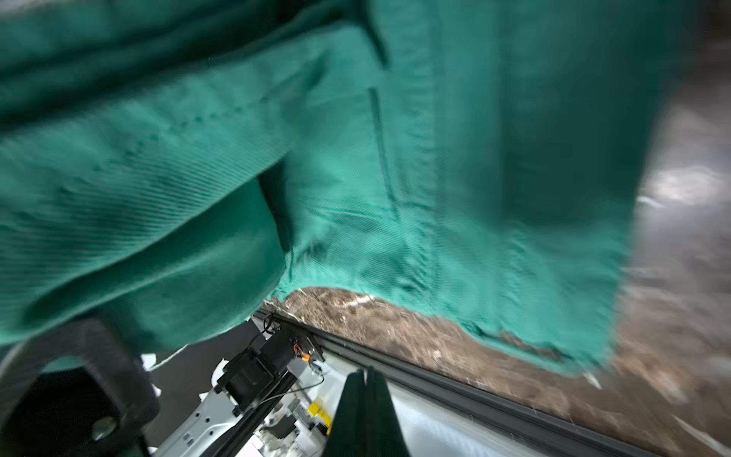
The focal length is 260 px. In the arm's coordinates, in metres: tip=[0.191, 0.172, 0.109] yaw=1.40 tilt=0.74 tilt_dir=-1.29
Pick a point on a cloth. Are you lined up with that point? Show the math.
Cloth: pixel (438, 134)
Where the gripper would land if it went straight down: (440, 272)
Offset right in the image ≈ -0.017 m
Offset up in the image ≈ 0.060 m
Image right, in the arm's axes = (cos(yaw), sin(yaw)) = (cos(1.40), sin(1.40)) = (0.170, 0.985)
Image up, in the arm's axes = (-sin(yaw), cos(yaw)) = (-0.985, 0.170)
Move = offset right * image right + offset up * image up = -0.017 * (0.170, 0.985) + 0.060 * (-0.985, 0.170) = (-0.062, -0.007) m
New position = tip + move = (0.191, 0.172) + (-0.062, -0.007) = (0.129, 0.165) m
Distance to move = sqrt((-0.062)^2 + (-0.007)^2) = 0.062 m
Lined up (within 0.02 m)? 0.062 >= 0.02, so no
